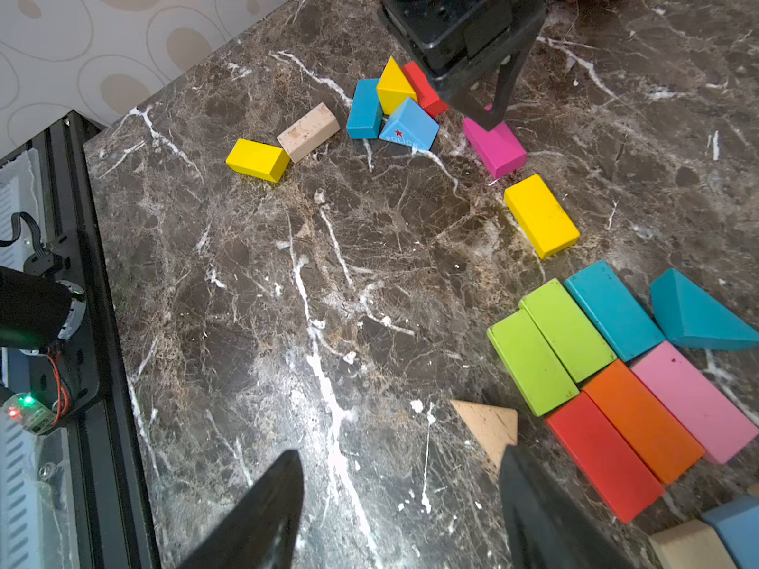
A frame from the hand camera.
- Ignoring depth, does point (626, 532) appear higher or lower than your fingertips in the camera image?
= Lower
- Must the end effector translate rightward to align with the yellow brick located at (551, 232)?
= Yes
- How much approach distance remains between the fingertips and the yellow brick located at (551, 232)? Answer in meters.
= 0.167
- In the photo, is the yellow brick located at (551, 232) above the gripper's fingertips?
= Yes
